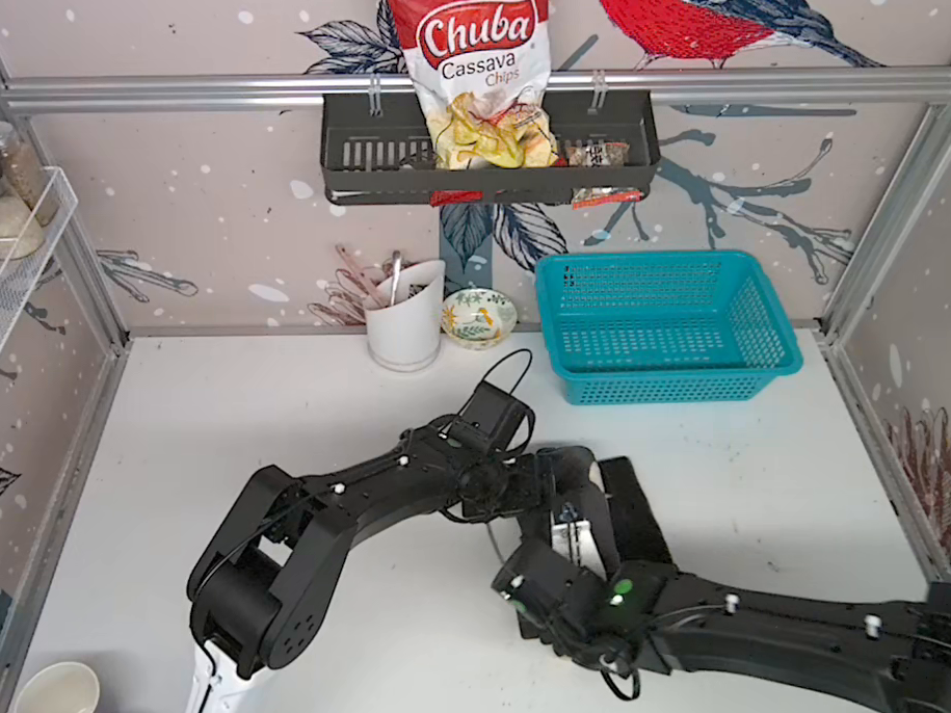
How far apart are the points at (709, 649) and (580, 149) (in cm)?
61.9
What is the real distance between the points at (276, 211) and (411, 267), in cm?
21.7
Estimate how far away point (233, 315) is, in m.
1.264
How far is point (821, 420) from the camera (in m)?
1.124
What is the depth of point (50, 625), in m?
0.928
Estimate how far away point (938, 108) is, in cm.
97.0
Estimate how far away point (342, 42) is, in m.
0.935
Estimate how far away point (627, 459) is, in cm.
105.8
